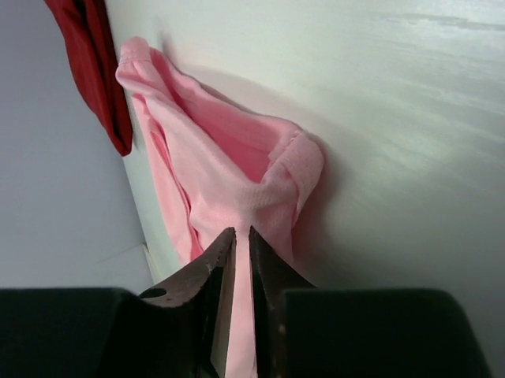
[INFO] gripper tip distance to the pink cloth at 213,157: 3.8 centimetres
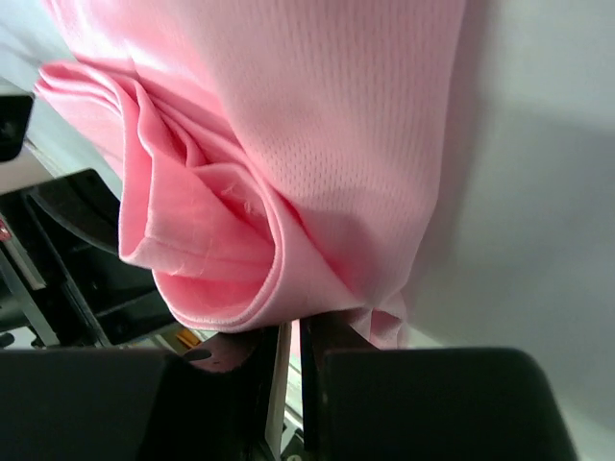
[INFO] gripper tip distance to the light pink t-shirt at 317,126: 7.8 centimetres
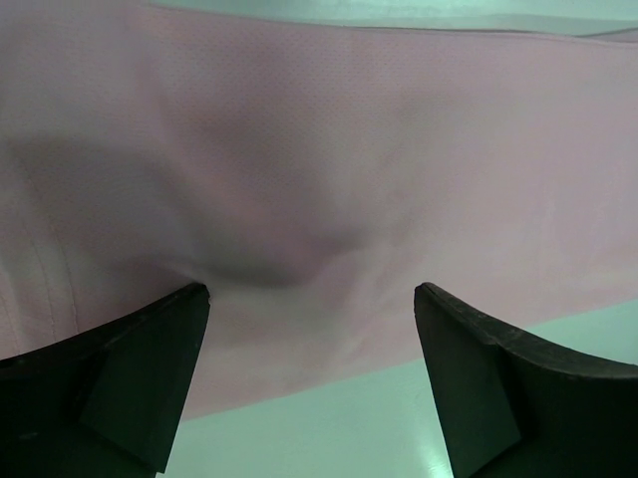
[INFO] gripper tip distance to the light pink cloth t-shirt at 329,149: 5.2 centimetres
